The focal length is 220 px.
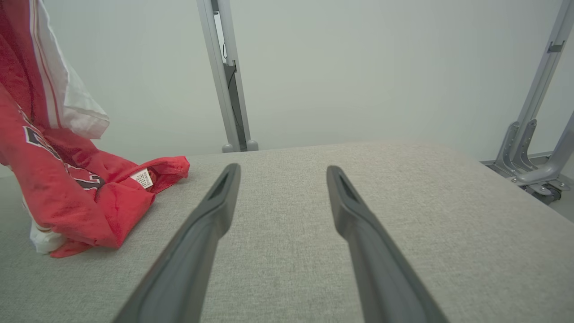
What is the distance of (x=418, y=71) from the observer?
657 mm

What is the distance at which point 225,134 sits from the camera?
731mm

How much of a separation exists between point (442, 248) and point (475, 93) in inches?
29.09

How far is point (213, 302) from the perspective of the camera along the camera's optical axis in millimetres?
173

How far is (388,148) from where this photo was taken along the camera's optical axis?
1.283 ft

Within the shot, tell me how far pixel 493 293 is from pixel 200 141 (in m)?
0.745

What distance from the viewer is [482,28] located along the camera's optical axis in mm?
598

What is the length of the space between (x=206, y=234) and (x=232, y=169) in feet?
0.117

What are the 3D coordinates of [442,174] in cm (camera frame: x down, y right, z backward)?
(2.0, 22.1, -30.6)

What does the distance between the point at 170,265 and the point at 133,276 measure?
0.189m

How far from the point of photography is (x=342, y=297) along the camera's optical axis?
16.8 centimetres

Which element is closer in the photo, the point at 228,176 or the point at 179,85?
the point at 228,176

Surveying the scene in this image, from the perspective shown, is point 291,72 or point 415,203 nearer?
point 415,203

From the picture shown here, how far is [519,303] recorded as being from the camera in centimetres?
15.3

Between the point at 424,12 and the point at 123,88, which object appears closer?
the point at 424,12

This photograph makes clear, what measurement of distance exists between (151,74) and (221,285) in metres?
0.660

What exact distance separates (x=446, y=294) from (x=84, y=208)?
319 millimetres

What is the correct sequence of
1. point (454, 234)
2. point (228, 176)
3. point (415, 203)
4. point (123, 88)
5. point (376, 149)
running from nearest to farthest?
point (228, 176) < point (454, 234) < point (415, 203) < point (376, 149) < point (123, 88)

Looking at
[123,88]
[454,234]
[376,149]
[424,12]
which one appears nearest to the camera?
[454,234]

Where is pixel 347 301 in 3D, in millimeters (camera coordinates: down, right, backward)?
(108, 47, -165)

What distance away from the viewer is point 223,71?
2.125 feet

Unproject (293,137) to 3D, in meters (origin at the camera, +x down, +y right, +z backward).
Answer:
(-0.076, 0.029, -0.760)

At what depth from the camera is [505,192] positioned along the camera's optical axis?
268 mm
